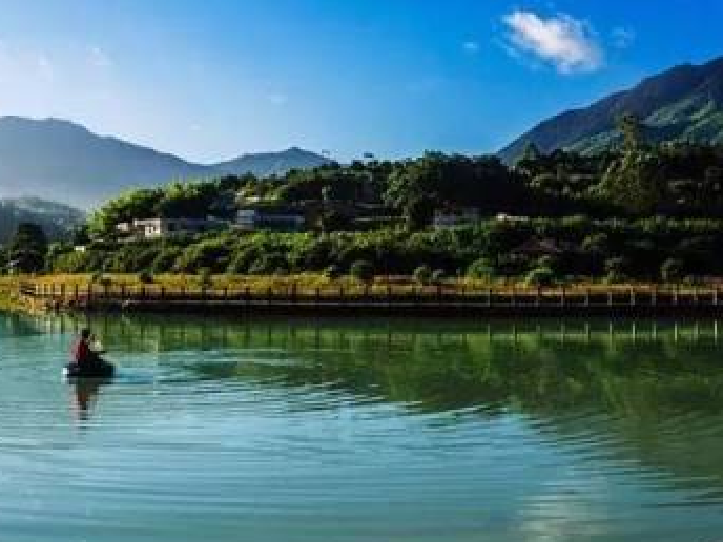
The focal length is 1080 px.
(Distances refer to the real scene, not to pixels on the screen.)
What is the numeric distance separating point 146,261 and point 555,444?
6199 cm

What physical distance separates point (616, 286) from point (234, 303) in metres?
20.7

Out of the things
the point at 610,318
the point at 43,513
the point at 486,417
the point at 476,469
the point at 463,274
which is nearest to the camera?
the point at 43,513

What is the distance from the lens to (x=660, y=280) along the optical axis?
210 feet

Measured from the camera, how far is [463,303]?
177 ft

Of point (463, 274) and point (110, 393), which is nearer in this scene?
point (110, 393)

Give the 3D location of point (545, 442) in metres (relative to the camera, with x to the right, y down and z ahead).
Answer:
(3.16, 2.95, 18.76)

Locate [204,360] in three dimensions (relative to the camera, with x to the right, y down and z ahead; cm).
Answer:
(-485, 277, 3324)

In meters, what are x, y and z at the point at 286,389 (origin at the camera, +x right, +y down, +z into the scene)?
(-1.80, 2.85, 25.88)

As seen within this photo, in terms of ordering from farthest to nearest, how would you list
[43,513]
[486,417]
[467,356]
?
1. [467,356]
2. [486,417]
3. [43,513]

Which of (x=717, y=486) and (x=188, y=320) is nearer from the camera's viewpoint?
(x=717, y=486)

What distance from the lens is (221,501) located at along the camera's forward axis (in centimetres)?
1421

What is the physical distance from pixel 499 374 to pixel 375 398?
614cm

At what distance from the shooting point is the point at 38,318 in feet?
185

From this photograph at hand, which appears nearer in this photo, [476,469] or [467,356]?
[476,469]

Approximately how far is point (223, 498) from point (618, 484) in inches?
216

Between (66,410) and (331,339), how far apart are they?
793 inches

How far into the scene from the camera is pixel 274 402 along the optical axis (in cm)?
2361

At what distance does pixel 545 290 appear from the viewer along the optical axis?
56.3 m

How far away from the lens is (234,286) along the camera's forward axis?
199 ft

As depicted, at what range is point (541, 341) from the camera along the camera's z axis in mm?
41214

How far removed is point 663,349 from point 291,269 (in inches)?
1391

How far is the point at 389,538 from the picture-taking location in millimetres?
12401
